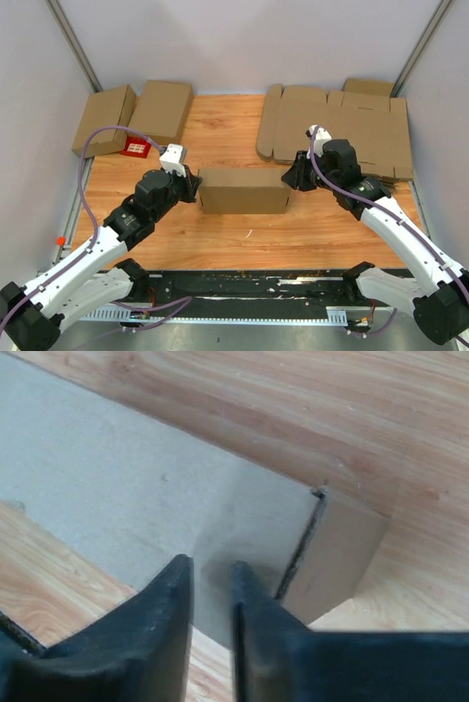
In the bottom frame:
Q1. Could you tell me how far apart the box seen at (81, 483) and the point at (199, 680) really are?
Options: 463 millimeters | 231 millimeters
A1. 231 millimeters

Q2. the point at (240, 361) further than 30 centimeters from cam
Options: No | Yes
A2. Yes

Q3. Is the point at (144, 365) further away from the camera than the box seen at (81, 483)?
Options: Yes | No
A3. Yes

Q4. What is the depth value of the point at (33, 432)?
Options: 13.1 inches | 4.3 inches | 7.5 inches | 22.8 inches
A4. 7.5 inches

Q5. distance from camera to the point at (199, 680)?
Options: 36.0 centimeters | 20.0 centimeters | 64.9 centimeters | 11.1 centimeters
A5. 36.0 centimeters

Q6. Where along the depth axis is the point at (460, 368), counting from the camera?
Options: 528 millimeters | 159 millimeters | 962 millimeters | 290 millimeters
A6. 290 millimeters

